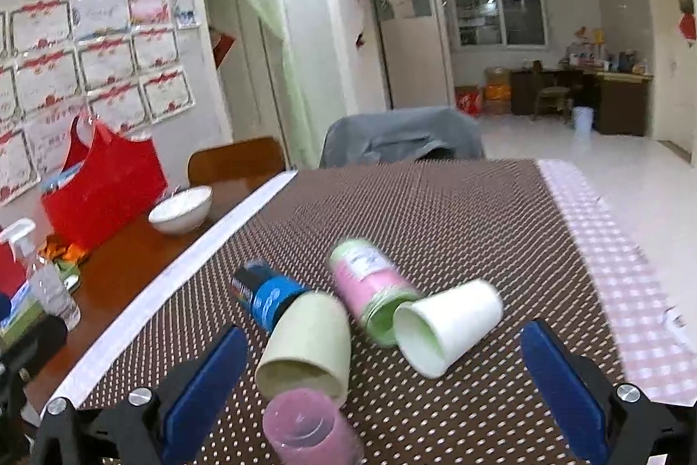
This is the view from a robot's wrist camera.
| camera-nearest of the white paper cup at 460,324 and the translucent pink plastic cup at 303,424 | translucent pink plastic cup |
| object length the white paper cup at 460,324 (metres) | 0.11 |
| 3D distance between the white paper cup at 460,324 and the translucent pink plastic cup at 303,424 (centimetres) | 15 |
